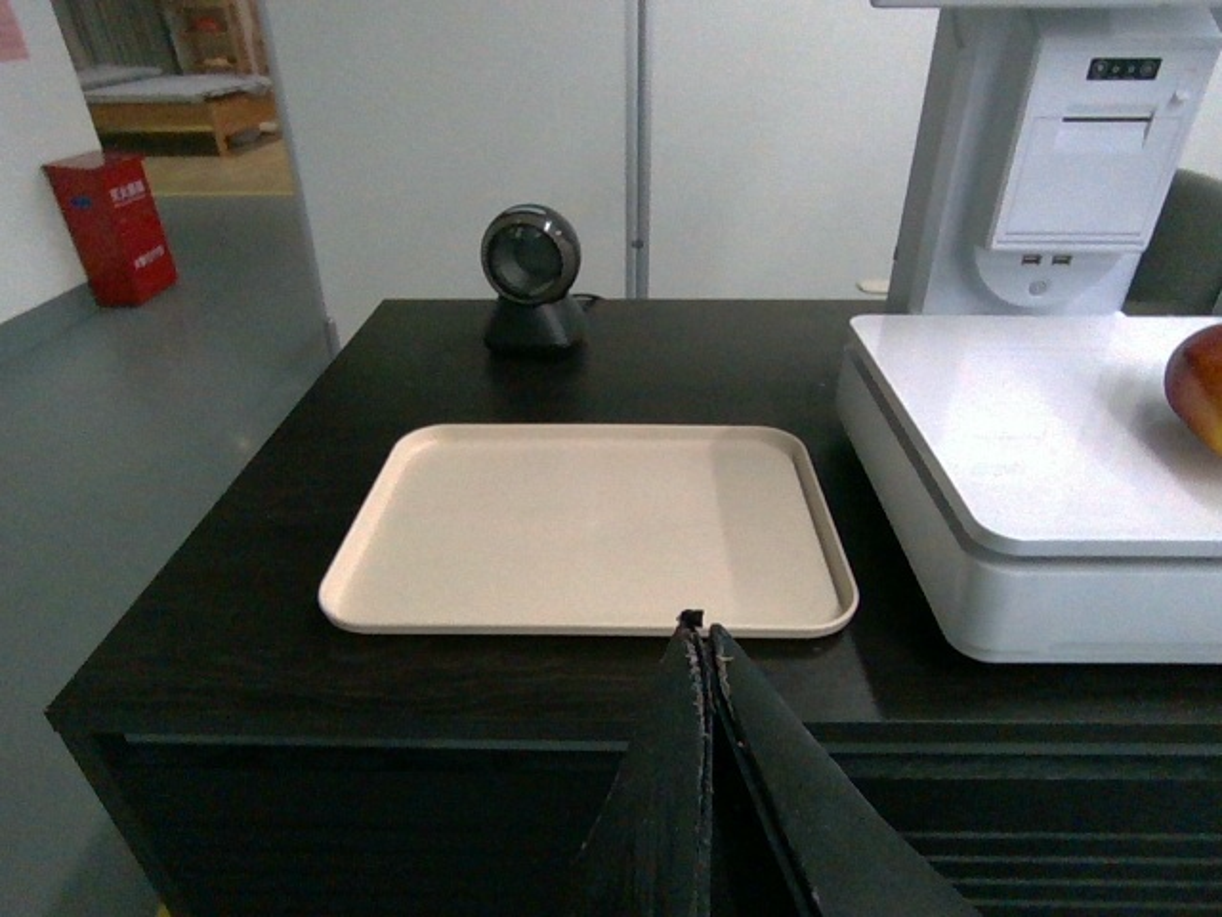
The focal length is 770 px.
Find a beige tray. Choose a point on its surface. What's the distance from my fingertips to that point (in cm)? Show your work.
Where the fingertips would meet: at (696, 650), depth ~ 10.0 cm
Beige tray: at (575, 526), depth ~ 50.1 cm
Forward = object depth - fingertip depth = 50.1 - 10.0 = 40.1 cm
Right of the fingertips ~ -4.3 cm
Down from the fingertips ~ 1.0 cm
Distance = sqrt(forward**2 + right**2 + down**2) = sqrt(40.1**2 + (-4.3)**2 + 1.0**2) = 40.3 cm
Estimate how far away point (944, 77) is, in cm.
60.0
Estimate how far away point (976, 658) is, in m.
0.378
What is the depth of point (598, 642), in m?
0.415
